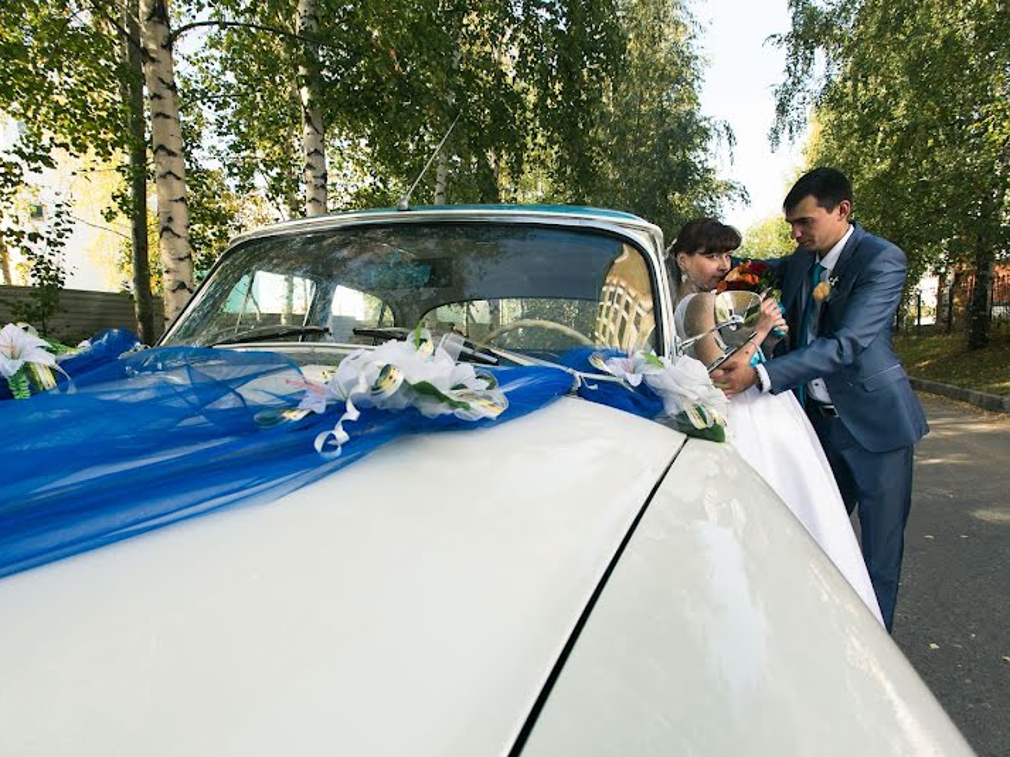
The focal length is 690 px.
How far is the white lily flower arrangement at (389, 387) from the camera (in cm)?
126.2
